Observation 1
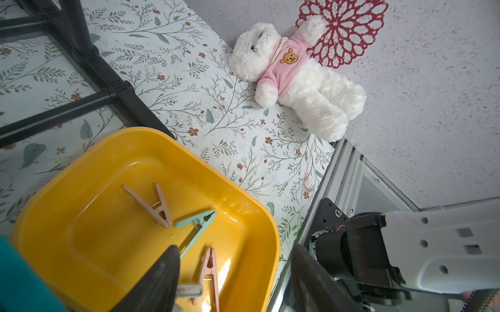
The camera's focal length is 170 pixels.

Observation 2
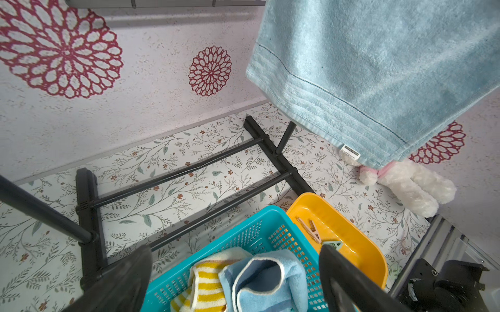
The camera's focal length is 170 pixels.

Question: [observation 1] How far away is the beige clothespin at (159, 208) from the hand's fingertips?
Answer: Roughly 179mm.

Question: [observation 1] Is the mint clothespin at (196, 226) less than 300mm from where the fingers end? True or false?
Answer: true

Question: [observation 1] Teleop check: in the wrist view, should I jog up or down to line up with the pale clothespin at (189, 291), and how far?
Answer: Roughly 143mm down.

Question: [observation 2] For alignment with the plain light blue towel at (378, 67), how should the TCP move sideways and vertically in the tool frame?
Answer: Just 211mm to the right and 79mm up.

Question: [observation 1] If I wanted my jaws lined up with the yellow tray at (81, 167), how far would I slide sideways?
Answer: My estimate is 167mm to the left.

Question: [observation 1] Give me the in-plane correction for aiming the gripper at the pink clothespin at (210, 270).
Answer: You'd go 36mm to the left and 144mm down.

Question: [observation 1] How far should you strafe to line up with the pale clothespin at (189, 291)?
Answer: For the pale clothespin at (189, 291): 57mm to the left.

